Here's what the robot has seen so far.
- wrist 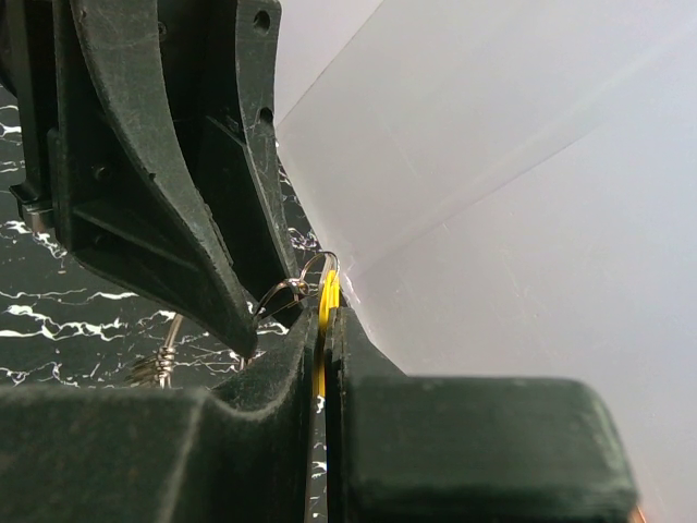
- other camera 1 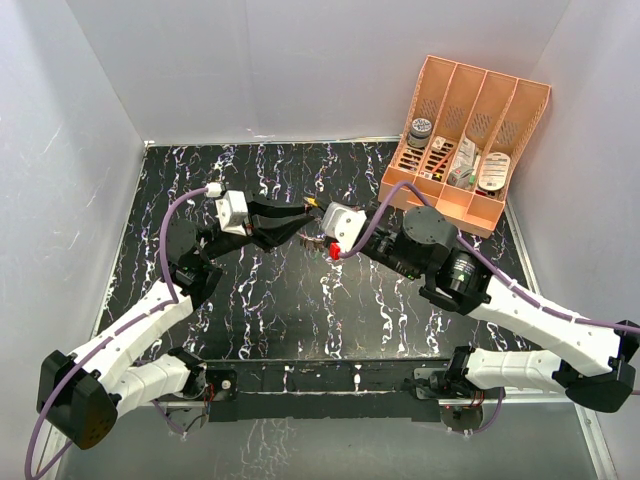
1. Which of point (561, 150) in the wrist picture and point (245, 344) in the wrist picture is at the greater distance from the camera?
Point (561, 150) in the wrist picture.
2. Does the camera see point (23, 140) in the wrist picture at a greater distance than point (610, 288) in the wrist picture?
nope
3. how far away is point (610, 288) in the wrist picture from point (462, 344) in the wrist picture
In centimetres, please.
Straight line: 24.4 centimetres.
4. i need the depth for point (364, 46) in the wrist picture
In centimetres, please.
82.5 centimetres from the camera.
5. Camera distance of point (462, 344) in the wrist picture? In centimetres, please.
The camera is 73.7 centimetres from point (462, 344) in the wrist picture.
